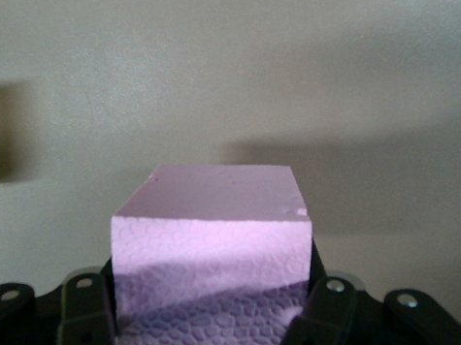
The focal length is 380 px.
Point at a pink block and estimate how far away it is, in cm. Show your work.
Position in the image: (212, 239)
Opposite edges: (112, 255), (310, 255)
Size in pixels = 310 − 112 = 198 px
Actual size ≈ 6.2 cm
Distance = focal length × actual size / size in pixels = 380 × 6.2 / 198 = 11.9 cm
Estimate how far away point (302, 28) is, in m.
0.214
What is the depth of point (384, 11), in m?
0.209
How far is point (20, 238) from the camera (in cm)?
24.6
